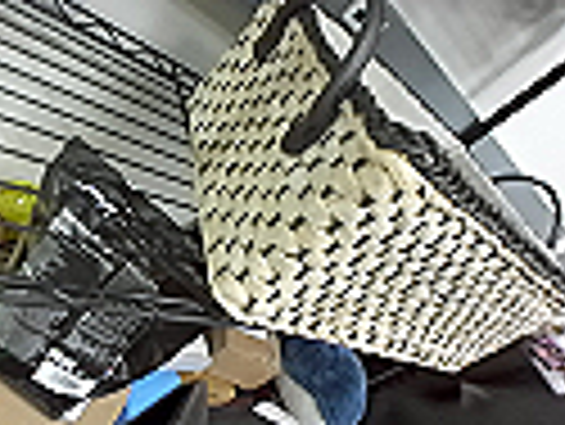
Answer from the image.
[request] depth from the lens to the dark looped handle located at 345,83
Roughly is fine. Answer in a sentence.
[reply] Seen from the camera, the dark looped handle located at 345,83 lies at a depth of 25 cm.
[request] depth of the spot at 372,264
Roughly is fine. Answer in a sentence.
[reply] Seen from the camera, the spot at 372,264 lies at a depth of 28 cm.
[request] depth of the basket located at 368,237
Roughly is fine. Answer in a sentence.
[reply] Seen from the camera, the basket located at 368,237 lies at a depth of 26 cm.
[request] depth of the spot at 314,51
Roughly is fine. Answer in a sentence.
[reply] Seen from the camera, the spot at 314,51 lies at a depth of 31 cm.
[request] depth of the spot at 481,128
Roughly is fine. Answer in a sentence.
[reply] Seen from the camera, the spot at 481,128 lies at a depth of 79 cm.
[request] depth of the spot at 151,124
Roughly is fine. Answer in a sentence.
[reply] Seen from the camera, the spot at 151,124 lies at a depth of 62 cm.
